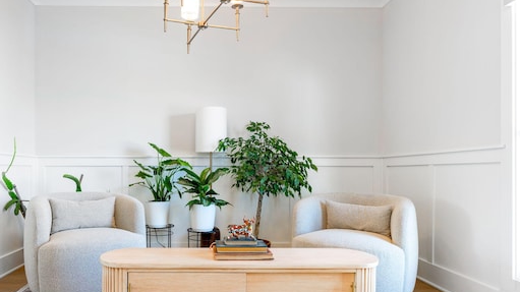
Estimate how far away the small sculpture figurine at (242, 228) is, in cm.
234.2
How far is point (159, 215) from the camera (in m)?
3.955
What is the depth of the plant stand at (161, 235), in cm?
420.7
